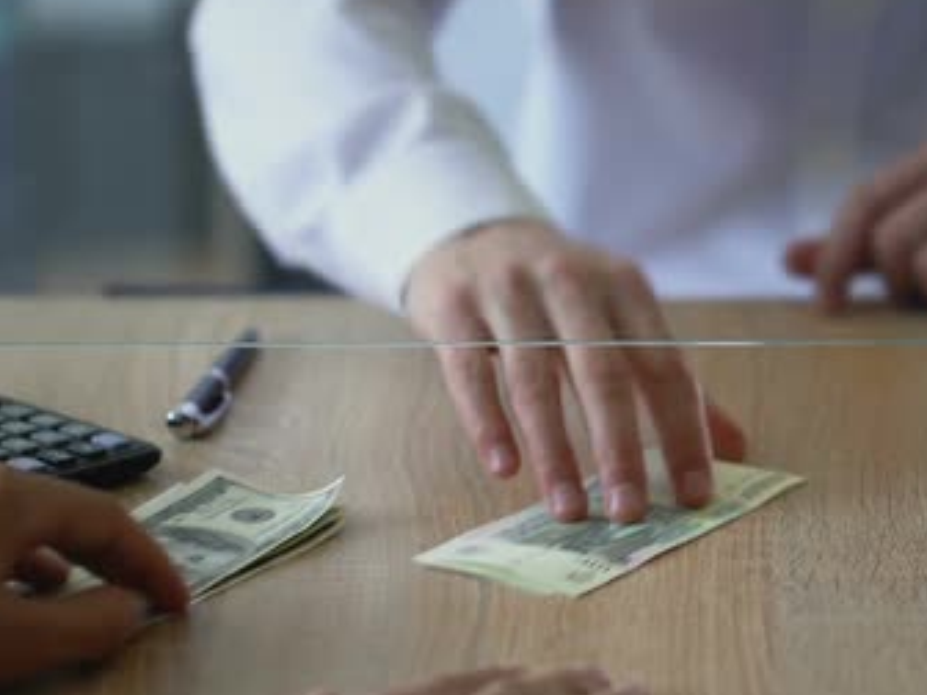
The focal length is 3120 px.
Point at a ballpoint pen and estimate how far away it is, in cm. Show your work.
Position in the image: (213, 390)
Endpoints: (177, 437), (257, 332)
Apparent size = √((257 - 177)² + (437 - 332)²) = 132 px
Actual size ≈ 5.6 cm
Distance from the camera = focal length × actual size / apparent size = 3120 × 5.6 / 132 = 132.4 cm
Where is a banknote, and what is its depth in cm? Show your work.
Position in the image: (600, 539)
Endpoints: (417, 561), (801, 484)
Apparent size = √((801 - 417)² + (561 - 484)²) = 392 px
Actual size ≈ 14.9 cm
Distance from the camera = focal length × actual size / apparent size = 3120 × 14.9 / 392 = 118.6 cm
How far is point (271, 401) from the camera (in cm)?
134.8
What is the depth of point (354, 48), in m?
1.595
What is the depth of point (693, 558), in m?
1.180
